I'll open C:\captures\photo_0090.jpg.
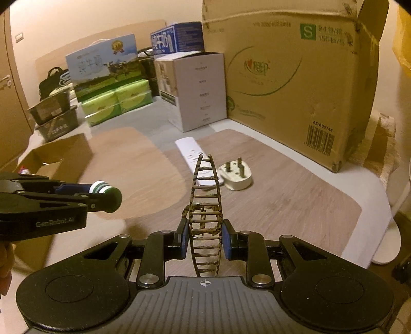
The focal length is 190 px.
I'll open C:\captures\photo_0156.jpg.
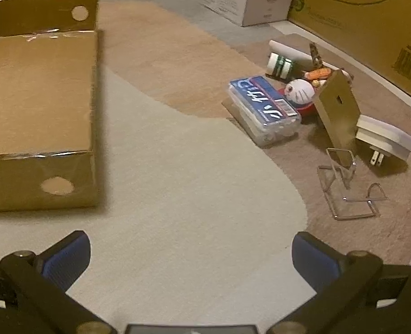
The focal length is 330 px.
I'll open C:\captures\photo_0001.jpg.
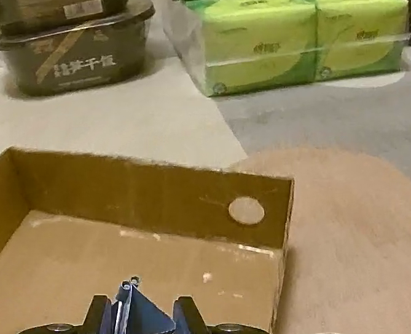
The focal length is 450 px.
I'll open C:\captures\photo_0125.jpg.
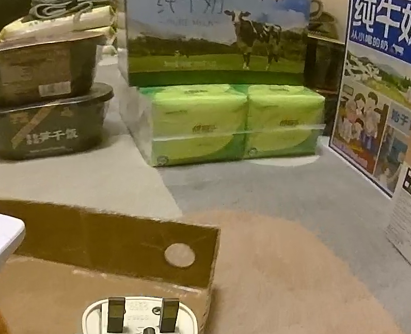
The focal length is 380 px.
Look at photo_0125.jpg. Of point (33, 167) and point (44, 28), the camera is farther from point (44, 28).
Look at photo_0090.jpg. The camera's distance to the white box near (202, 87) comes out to 16.5 in.
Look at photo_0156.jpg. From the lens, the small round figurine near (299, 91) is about 14.7 in away.
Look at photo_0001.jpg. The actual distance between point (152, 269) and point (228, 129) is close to 7.4 in.
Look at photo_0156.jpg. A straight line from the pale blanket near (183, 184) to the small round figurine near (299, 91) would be 7.1 in long.
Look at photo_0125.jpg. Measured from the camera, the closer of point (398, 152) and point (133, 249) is point (133, 249).
